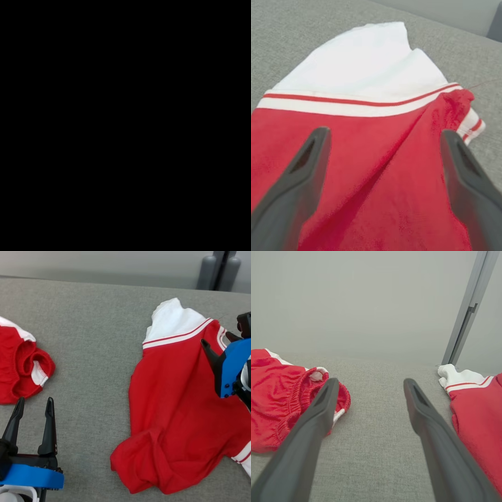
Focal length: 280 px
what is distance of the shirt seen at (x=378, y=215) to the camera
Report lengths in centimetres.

16.1 centimeters

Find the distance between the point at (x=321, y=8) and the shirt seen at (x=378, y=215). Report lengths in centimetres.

23.4 centimeters

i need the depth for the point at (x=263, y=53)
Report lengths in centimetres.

25.7 centimeters

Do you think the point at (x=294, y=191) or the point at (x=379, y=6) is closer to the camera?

the point at (x=294, y=191)

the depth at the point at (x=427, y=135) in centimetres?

18.0 centimeters

